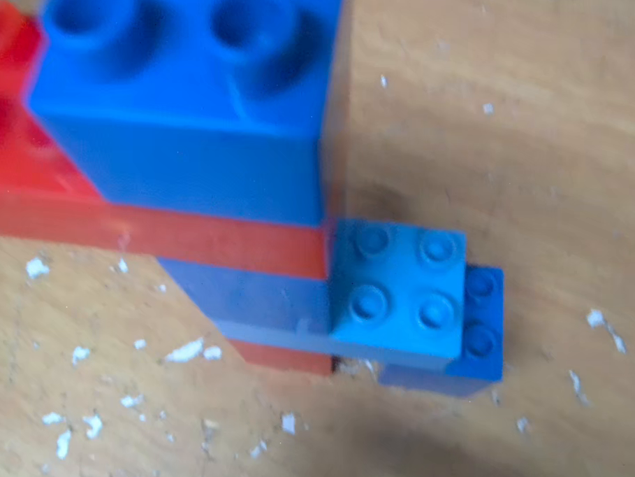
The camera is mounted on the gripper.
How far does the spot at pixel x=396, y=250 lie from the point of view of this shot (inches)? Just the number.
4.8
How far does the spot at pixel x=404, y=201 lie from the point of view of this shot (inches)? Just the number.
7.6
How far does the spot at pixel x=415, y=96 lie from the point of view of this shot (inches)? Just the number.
8.4
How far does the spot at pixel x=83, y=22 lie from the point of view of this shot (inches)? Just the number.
1.9
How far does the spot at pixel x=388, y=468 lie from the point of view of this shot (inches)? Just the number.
6.1
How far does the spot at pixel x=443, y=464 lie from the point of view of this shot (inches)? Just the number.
6.1
